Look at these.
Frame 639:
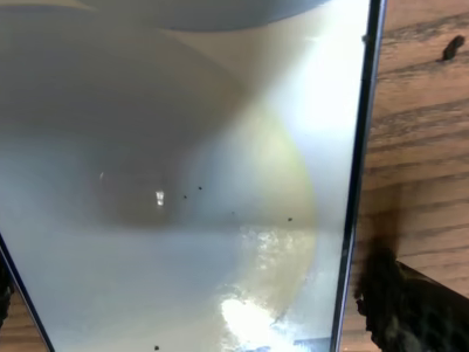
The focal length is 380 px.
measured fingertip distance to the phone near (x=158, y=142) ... 4.3 cm
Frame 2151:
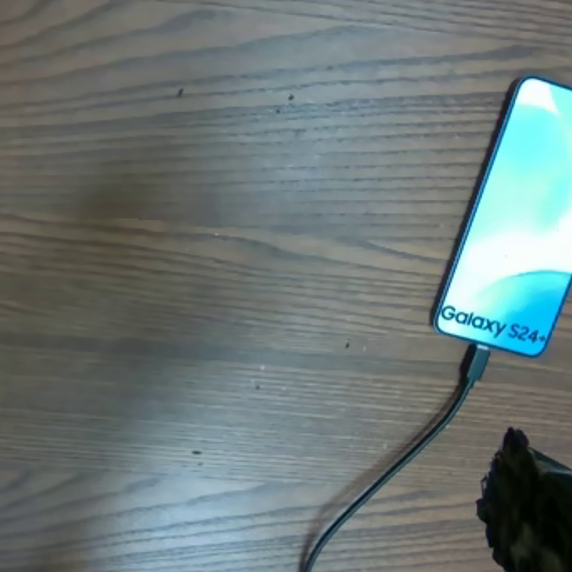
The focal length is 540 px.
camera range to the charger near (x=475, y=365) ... 33.9 cm
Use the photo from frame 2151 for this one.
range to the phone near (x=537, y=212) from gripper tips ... 29.6 cm
